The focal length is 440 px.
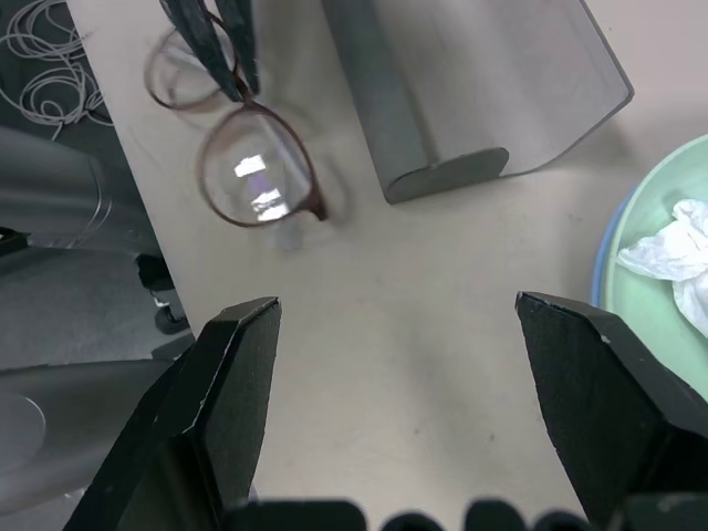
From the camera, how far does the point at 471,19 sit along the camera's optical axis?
0.747ft

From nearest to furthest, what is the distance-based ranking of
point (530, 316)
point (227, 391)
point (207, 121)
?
point (227, 391), point (530, 316), point (207, 121)

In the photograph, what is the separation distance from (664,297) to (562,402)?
0.475ft

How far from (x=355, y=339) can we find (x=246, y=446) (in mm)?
111

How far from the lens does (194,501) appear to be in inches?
2.37

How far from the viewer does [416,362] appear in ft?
0.59

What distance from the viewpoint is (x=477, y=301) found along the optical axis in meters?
0.19

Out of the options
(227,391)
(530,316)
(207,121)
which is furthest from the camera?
(207,121)

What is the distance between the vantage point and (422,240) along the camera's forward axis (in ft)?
0.64

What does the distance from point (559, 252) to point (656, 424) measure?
0.15 meters

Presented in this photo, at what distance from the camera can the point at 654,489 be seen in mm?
62

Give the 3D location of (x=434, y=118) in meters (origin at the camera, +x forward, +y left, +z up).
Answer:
(0.209, -0.041, 0.071)

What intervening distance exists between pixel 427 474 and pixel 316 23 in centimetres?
22.1

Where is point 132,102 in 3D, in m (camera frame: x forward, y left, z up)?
(0.209, 0.105, 0.080)

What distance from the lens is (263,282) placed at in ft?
0.62

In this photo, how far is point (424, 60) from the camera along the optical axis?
0.22m

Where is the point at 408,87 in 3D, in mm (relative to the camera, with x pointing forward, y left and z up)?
(212, -29, 87)

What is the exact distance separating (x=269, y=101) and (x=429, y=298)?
124 mm

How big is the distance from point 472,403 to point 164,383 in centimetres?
14.1

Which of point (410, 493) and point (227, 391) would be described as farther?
point (410, 493)

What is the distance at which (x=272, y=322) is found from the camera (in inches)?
3.74

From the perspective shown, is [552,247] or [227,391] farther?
[552,247]

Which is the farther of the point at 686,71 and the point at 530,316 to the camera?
the point at 686,71
